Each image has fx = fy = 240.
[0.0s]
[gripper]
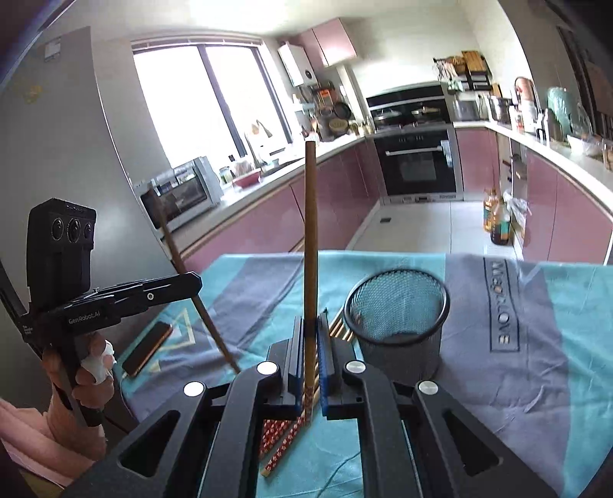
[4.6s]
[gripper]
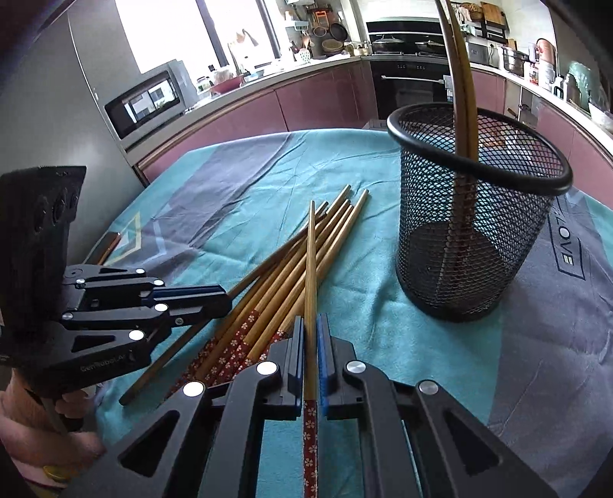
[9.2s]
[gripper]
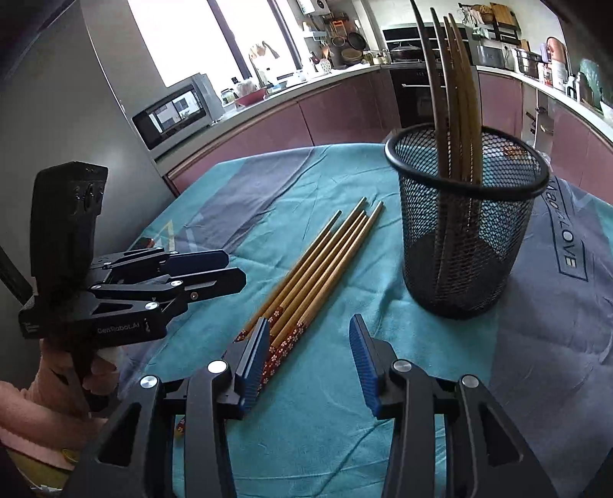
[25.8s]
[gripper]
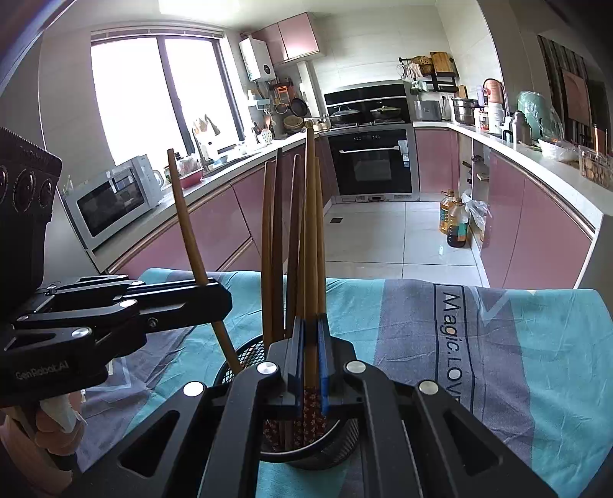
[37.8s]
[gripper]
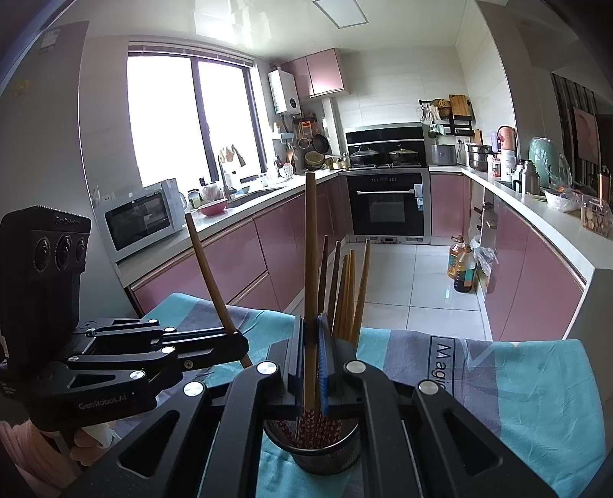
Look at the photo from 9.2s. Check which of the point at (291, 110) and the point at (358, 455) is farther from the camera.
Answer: the point at (291, 110)
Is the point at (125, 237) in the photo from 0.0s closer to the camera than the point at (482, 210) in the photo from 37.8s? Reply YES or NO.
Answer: YES
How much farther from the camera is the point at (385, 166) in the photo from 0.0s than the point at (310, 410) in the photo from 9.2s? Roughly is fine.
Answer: 203 cm
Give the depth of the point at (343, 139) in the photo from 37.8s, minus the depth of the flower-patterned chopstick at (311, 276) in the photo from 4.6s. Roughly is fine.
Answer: 239 cm
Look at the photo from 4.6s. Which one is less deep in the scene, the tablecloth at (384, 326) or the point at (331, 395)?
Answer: the point at (331, 395)
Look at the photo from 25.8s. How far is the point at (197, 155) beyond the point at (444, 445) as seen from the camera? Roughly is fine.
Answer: 133 cm
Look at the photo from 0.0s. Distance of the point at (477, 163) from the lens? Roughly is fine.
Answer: 161 cm
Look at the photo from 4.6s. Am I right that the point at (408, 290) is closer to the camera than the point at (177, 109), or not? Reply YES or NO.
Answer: YES
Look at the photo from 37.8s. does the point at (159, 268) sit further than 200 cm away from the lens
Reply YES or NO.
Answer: NO
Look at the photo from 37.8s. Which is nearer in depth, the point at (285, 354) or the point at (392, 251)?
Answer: the point at (285, 354)
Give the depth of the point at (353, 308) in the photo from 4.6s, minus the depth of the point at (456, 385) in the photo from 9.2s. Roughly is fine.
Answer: 7 cm
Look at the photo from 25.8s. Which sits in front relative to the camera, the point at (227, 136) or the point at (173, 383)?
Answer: the point at (173, 383)
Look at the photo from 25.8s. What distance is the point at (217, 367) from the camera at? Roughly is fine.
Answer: 25 cm
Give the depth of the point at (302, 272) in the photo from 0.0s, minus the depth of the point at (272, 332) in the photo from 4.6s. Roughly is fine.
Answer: 29 cm
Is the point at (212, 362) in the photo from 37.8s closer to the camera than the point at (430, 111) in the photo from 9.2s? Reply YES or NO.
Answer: YES
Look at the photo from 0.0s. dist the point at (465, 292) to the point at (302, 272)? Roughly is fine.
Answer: 28 cm
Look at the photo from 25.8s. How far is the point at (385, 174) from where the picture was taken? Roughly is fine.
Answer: 206 cm
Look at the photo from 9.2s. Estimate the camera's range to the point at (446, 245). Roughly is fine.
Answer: 10 cm
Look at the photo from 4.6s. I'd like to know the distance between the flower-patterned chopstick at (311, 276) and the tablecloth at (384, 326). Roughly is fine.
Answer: 5 cm
